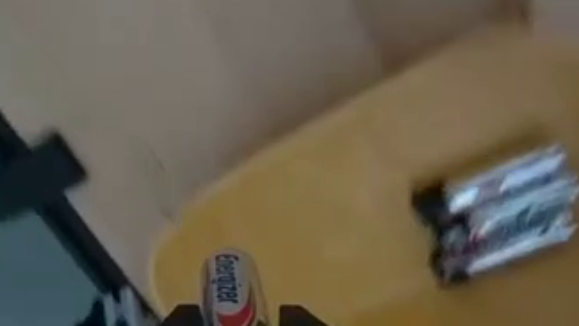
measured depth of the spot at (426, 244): 9.5 in
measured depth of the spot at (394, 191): 9.1 in
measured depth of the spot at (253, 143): 9.3 in
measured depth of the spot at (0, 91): 9.5 in
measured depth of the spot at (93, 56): 9.0 in
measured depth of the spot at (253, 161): 8.1 in
